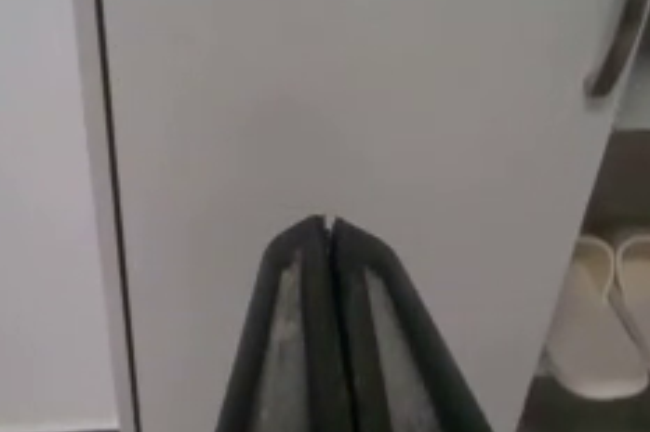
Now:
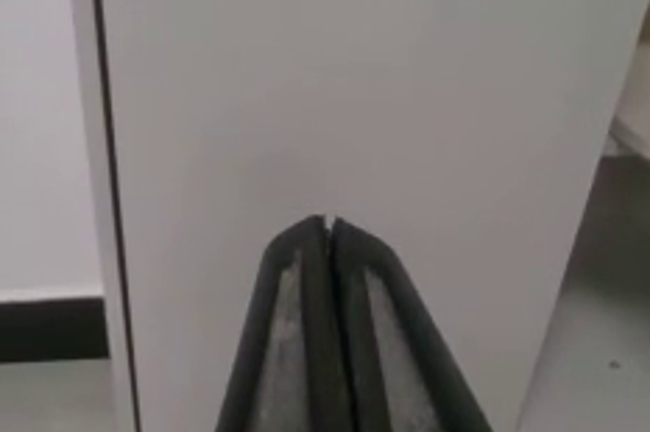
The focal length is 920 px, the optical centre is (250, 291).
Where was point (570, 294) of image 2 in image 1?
out of view
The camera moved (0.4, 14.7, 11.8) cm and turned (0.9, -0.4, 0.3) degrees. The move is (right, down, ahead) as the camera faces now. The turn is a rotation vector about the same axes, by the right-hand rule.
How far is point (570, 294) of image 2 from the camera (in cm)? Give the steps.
Match in image 1: out of view, so can't triangulate
Depth by eye ≈ 72.0 cm
